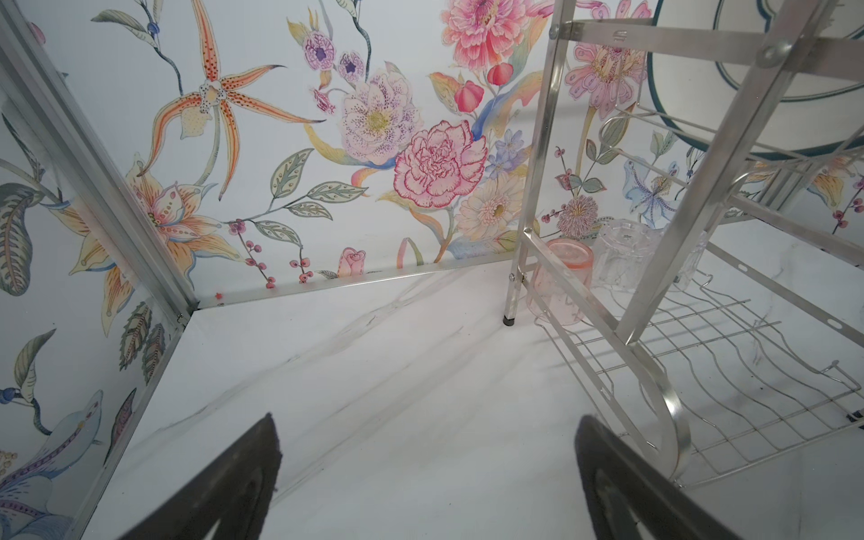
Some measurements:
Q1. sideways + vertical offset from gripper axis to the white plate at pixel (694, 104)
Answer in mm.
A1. 207 to the right, 85 up

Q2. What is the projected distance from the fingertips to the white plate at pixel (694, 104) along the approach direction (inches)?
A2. 7.6

